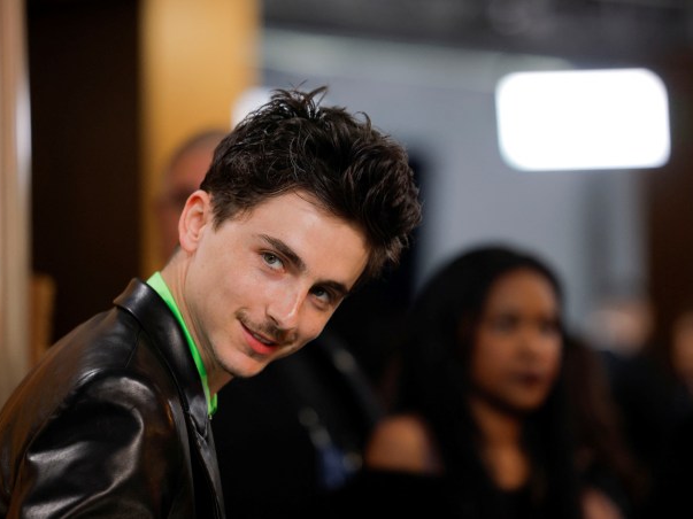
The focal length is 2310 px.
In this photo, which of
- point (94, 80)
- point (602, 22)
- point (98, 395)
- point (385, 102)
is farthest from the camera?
point (385, 102)

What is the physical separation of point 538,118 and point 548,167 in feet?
6.32

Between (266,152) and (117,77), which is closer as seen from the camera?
(266,152)

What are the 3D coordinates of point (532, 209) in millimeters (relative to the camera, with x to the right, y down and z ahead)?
(1709, -459, 21188)

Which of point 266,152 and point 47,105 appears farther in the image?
point 47,105

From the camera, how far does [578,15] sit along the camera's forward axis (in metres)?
15.7

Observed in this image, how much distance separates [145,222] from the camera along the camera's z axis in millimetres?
5618

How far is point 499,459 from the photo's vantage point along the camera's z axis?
571cm

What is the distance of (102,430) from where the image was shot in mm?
2452

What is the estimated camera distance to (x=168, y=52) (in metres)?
5.78

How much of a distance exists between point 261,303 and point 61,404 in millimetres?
398

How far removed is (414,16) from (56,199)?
34.1ft

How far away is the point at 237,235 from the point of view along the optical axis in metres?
2.80

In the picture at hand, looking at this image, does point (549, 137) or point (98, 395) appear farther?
point (549, 137)

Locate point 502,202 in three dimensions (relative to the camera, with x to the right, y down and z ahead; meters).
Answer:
(1.41, -0.51, 20.86)

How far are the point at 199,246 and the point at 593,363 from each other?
12.4ft

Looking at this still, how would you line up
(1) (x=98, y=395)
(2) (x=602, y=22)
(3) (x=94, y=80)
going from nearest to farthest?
(1) (x=98, y=395) → (3) (x=94, y=80) → (2) (x=602, y=22)

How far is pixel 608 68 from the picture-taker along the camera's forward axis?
53.5 feet

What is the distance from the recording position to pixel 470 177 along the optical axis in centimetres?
2055

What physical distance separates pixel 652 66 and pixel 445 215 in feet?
15.0

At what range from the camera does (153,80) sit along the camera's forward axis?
221 inches

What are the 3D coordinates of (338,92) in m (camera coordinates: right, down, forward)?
(-0.07, -1.38, 19.03)

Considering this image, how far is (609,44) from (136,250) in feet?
35.2
